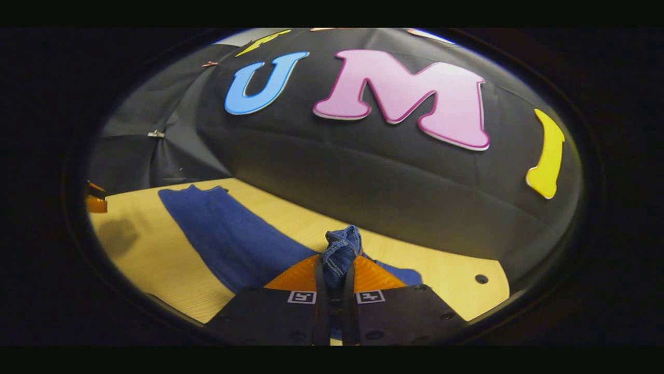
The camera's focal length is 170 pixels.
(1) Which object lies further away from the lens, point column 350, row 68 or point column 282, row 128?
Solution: point column 282, row 128
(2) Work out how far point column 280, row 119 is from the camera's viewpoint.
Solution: about 41.0 cm
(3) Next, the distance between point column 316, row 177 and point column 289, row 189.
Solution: about 11.0 cm
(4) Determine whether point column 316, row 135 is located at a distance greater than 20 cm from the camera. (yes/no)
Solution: yes
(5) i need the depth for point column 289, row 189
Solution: about 50.4 cm
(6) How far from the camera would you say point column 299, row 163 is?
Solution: about 45.3 cm
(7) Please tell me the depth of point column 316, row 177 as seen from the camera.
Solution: about 45.4 cm
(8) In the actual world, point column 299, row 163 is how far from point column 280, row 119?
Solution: about 15.7 cm
